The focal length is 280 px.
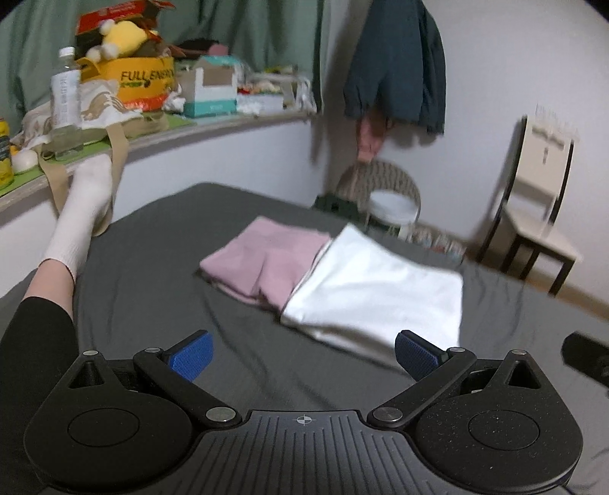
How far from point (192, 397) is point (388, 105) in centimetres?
120.2

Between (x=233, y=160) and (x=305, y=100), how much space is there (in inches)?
18.20

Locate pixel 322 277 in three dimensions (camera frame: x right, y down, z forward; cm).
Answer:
(2.4, 1.7, 38.4)

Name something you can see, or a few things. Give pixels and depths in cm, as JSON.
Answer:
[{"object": "pink garment", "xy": [263, 262], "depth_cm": 38.2}]

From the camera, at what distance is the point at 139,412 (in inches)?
2.18

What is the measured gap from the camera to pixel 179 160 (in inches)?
23.55

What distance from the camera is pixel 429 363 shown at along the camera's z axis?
10.0 centimetres

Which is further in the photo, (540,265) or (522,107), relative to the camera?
(540,265)

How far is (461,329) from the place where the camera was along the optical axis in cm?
37.0

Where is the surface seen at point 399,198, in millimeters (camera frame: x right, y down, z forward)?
(483, -336, 1359)

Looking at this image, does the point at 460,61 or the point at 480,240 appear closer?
the point at 460,61

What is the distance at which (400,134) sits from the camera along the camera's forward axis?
1.39 meters

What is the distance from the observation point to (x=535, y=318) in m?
0.40

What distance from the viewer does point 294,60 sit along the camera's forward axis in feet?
3.10

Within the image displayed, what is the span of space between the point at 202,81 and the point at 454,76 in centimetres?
125.1

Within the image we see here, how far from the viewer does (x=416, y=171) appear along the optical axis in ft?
4.82

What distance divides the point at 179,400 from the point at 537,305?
2.061 feet
